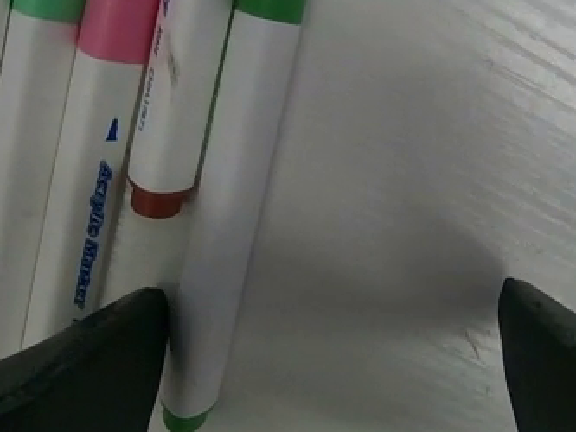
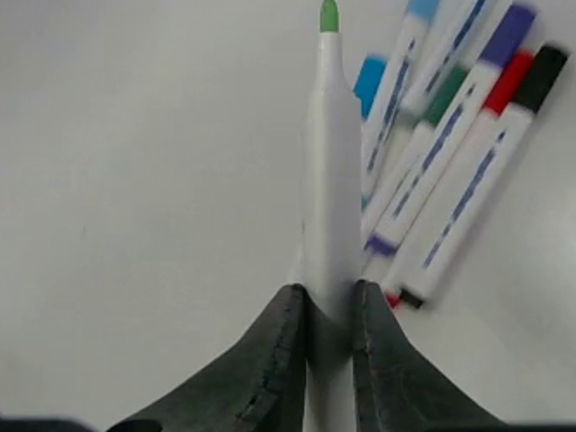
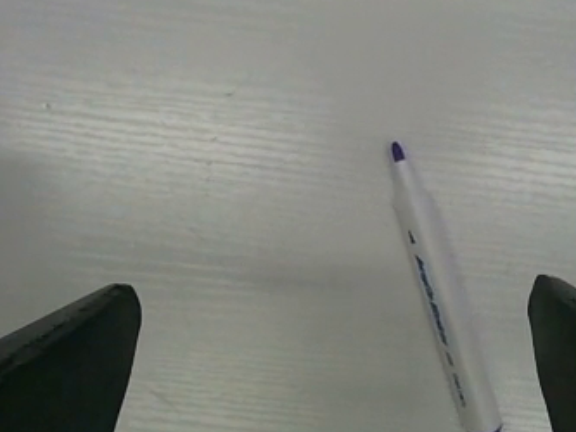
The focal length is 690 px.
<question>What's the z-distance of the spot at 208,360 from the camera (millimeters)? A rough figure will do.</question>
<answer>248</answer>
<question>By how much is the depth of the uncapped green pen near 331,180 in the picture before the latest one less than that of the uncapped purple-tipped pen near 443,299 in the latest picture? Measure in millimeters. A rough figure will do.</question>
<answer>95</answer>
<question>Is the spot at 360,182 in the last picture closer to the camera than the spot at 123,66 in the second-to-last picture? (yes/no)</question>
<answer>Yes</answer>
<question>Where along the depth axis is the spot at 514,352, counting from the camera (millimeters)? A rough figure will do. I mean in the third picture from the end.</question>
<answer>133</answer>
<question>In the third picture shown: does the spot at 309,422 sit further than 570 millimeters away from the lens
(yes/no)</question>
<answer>No</answer>
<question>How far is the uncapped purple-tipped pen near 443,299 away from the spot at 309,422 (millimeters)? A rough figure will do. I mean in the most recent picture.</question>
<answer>65</answer>
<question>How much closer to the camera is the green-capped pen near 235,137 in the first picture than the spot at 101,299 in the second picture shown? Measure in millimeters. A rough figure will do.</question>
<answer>239</answer>
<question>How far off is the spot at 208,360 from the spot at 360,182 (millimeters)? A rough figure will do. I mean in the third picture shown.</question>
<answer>83</answer>
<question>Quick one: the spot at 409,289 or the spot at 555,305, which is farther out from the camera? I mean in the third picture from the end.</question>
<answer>spot at 409,289</answer>
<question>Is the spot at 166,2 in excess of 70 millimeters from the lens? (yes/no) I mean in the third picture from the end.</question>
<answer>Yes</answer>
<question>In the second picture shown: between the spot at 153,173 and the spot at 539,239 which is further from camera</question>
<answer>spot at 153,173</answer>
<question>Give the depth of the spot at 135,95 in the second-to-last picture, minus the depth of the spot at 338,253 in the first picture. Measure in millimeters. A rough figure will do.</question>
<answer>254</answer>
